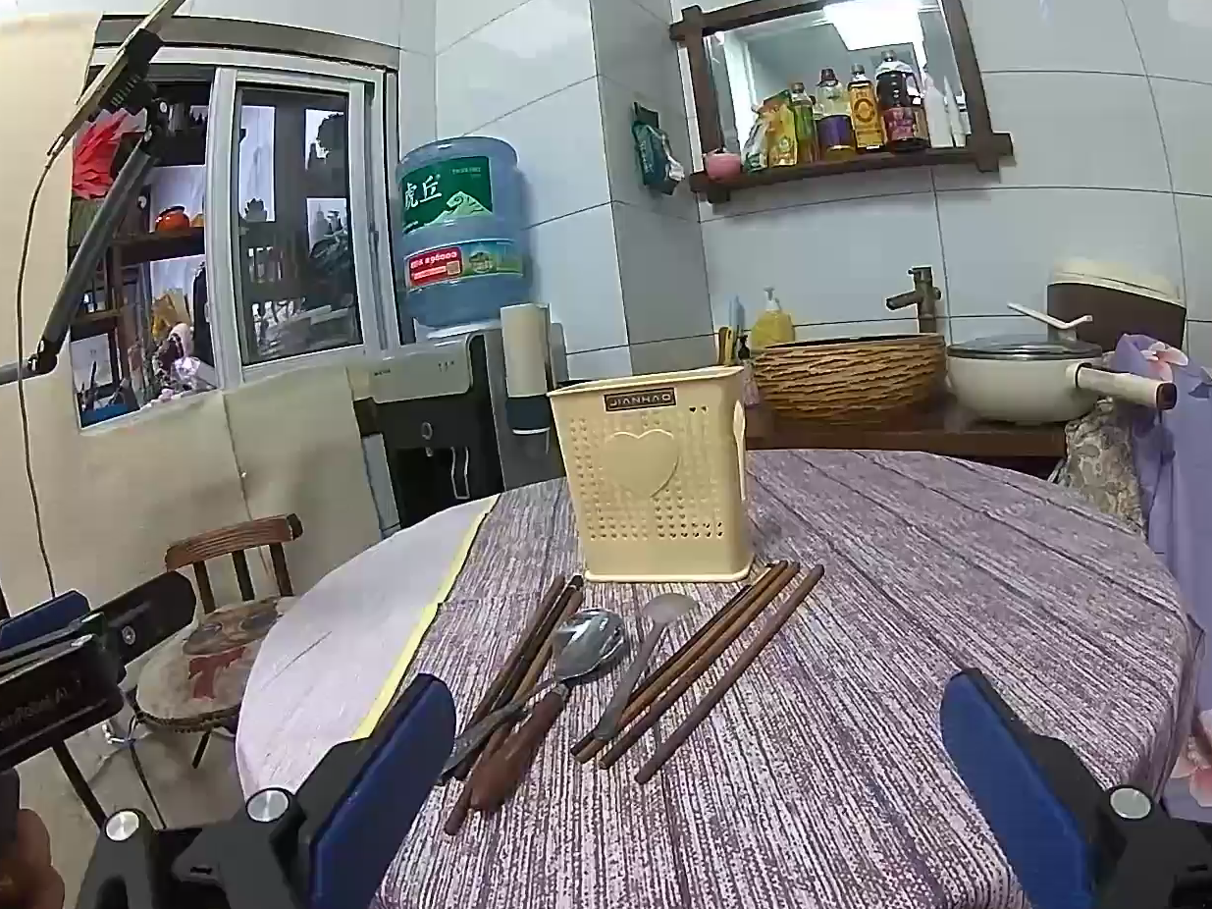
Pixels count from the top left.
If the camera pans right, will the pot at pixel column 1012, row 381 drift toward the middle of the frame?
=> yes
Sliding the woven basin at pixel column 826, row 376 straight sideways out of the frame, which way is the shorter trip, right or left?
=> right
